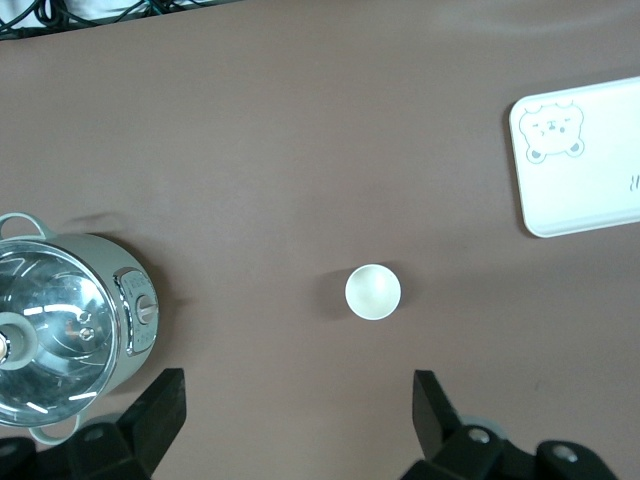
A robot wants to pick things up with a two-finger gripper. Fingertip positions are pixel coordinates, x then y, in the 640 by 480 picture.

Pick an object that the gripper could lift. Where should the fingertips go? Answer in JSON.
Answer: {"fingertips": [[346, 307], [395, 271]]}

